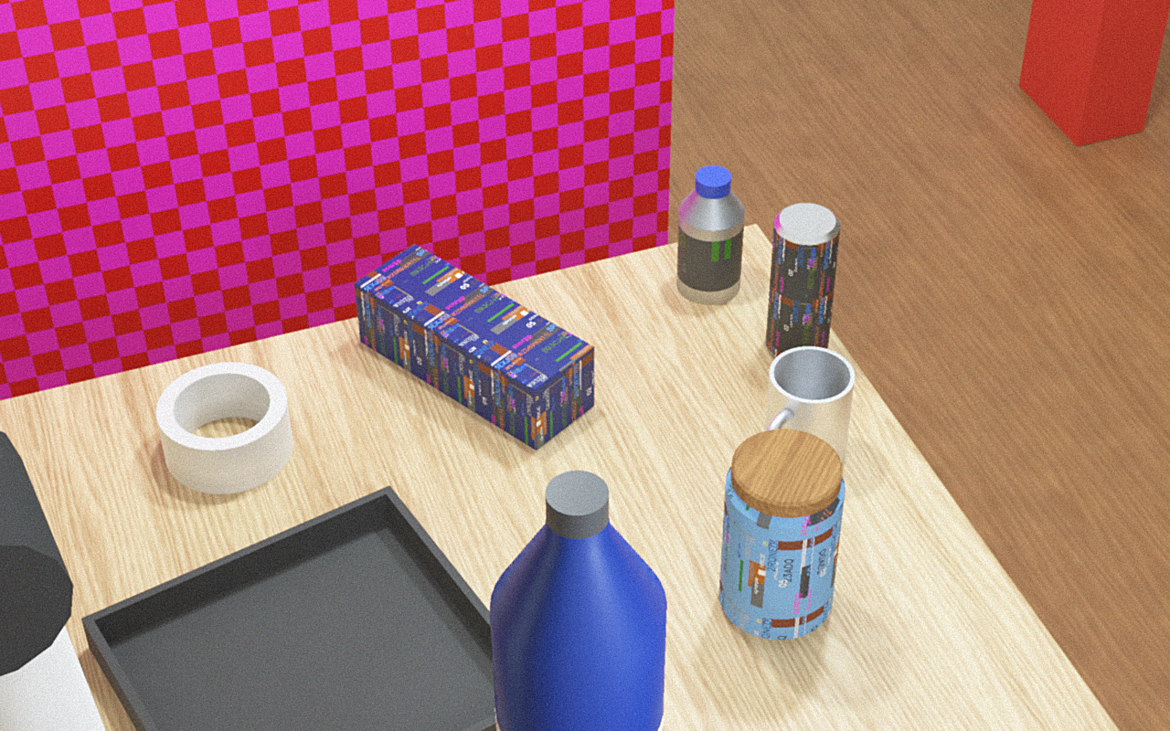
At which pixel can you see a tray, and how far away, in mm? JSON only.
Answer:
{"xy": [307, 634], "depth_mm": 1425}

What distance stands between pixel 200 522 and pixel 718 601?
40.3 centimetres

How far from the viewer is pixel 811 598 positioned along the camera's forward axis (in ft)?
4.572

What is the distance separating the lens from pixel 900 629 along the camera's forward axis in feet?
4.691

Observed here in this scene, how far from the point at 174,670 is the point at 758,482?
43.6cm

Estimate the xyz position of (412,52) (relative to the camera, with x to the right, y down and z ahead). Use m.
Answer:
(-0.160, -0.290, 1.825)

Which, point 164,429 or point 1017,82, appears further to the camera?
point 1017,82

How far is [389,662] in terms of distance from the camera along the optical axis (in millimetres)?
1405

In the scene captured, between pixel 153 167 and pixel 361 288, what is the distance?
0.988 ft

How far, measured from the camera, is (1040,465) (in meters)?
2.451

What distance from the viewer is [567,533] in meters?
0.921

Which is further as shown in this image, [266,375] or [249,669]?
[266,375]

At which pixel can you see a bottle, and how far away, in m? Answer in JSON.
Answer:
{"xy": [579, 623], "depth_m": 0.936}

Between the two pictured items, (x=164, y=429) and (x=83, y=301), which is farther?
(x=83, y=301)

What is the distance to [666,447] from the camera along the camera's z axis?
61.97 inches

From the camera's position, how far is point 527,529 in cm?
150.7

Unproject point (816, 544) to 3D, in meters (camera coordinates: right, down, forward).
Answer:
(0.160, 0.123, 1.357)

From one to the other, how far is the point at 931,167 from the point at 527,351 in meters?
1.501

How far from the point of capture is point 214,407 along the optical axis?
159.2cm
